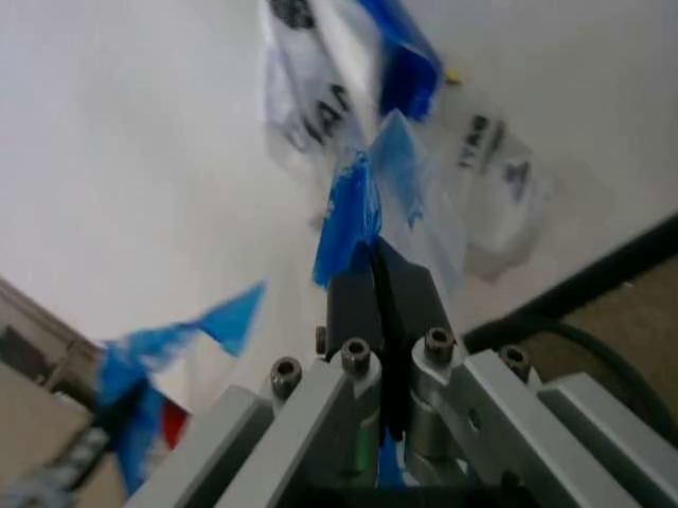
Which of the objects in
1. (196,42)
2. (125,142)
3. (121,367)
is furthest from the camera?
(125,142)

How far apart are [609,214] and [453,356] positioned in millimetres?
509

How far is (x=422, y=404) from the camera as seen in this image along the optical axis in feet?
0.292

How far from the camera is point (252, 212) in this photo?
21.49 inches

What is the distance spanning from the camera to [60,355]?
2.779 meters

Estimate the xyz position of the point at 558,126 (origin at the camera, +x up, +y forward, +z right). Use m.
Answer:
(0.116, 0.416, 0.275)

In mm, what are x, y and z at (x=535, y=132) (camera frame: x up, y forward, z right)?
(112, 424, 251)

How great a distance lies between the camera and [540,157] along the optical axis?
43.6cm

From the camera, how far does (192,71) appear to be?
0.451 m

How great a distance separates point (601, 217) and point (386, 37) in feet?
1.215

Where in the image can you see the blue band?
[351,212]

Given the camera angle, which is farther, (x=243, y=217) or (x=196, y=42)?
(x=243, y=217)

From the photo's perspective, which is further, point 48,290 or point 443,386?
point 48,290

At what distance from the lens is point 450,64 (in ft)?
1.309

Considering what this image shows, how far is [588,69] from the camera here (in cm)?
38.2

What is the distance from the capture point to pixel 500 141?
1.358 ft

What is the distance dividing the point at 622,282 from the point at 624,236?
61 millimetres

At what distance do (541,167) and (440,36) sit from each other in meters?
0.182
